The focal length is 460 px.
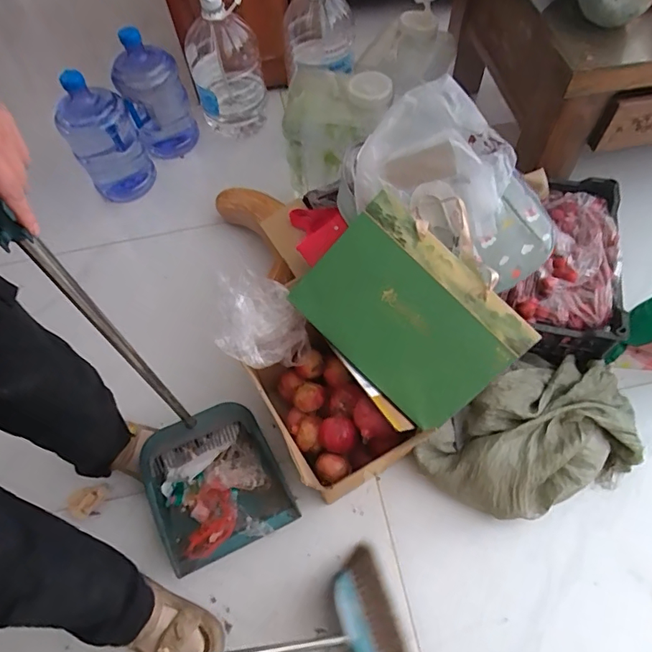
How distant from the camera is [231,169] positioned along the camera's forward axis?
1.572 meters

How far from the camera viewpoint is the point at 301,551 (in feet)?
3.198

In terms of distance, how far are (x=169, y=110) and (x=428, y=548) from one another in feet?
4.642

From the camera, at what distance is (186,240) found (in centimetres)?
141.5

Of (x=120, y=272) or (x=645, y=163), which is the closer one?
(x=120, y=272)

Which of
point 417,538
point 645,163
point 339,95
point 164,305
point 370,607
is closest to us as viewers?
point 370,607

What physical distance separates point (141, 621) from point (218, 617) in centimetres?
15.1

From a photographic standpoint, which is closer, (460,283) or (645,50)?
(460,283)

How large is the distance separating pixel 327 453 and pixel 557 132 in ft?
2.906

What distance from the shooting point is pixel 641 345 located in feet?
3.590

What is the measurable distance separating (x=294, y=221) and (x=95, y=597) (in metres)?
0.822

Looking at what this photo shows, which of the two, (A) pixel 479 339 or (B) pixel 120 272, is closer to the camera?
(A) pixel 479 339

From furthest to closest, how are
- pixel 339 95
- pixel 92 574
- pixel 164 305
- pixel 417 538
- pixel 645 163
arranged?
pixel 645 163 → pixel 164 305 → pixel 339 95 → pixel 417 538 → pixel 92 574

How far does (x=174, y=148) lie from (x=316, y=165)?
1.768 ft

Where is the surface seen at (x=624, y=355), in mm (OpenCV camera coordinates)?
(723, 70, 1125)

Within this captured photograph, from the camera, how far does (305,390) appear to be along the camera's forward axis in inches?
40.00

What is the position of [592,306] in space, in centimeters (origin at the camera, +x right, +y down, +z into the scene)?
(54.9, -4.1, 95.7)

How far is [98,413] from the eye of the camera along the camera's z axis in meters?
0.751

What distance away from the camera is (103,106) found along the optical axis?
1.291 meters

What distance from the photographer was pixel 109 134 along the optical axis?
1.354m

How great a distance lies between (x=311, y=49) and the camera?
1.471 meters

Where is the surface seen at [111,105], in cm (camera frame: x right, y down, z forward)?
(-60.6, -62.3, 131.2)

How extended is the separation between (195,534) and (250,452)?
189mm
